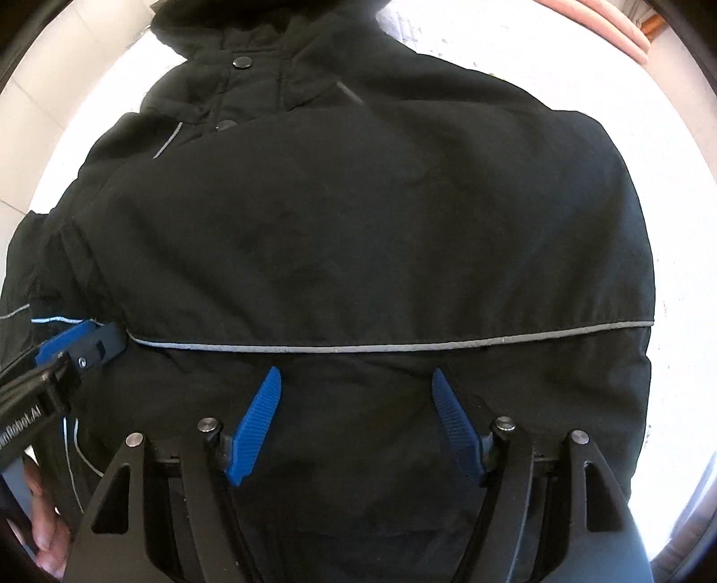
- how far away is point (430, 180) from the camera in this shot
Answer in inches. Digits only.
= 5.7
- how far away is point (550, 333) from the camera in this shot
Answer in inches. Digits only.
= 5.2
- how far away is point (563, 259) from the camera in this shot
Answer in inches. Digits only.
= 5.3
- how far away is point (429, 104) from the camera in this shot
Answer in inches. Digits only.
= 5.6
